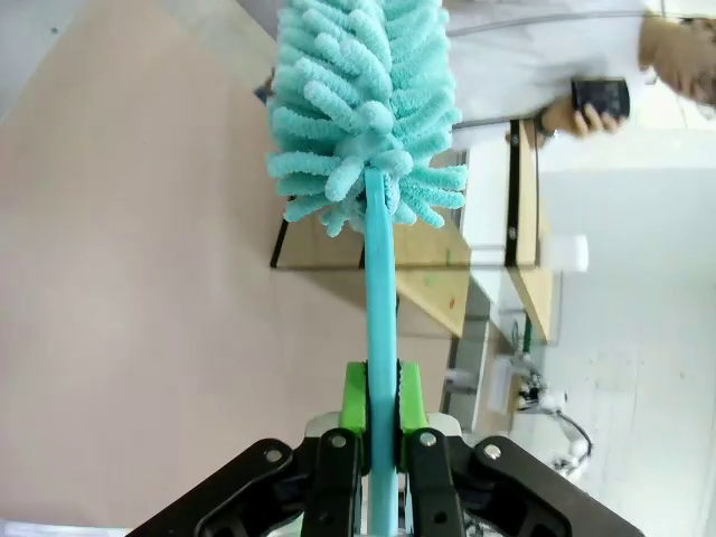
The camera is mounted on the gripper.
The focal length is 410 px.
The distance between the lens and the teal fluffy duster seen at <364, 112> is 128 mm.
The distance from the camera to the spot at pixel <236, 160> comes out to 520 mm.
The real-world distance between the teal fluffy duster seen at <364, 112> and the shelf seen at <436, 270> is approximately 542 mm.
